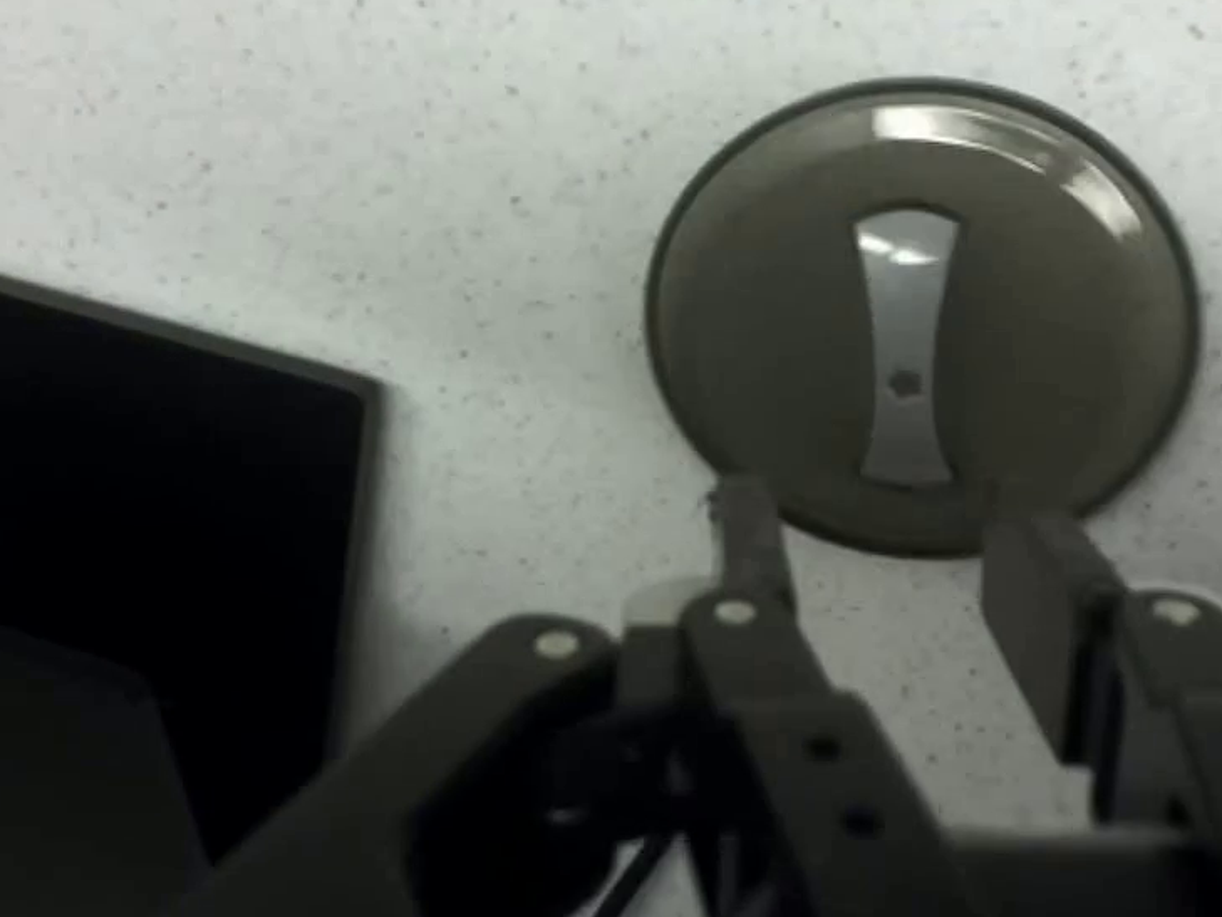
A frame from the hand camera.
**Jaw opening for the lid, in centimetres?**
11.7 cm.

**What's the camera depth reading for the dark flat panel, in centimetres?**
29.7 cm.

